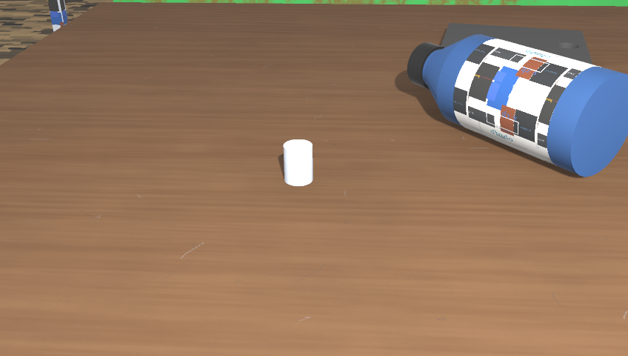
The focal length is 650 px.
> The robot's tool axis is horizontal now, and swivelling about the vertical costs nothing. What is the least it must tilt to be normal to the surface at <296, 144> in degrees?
90
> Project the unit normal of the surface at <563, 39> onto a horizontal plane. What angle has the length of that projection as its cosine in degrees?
89
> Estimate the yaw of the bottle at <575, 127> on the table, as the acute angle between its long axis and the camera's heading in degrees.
36
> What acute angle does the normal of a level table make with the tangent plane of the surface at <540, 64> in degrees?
69
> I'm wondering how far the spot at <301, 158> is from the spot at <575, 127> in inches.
5.6
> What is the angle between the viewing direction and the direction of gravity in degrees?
62
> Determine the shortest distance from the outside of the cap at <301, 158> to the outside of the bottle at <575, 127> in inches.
4.0
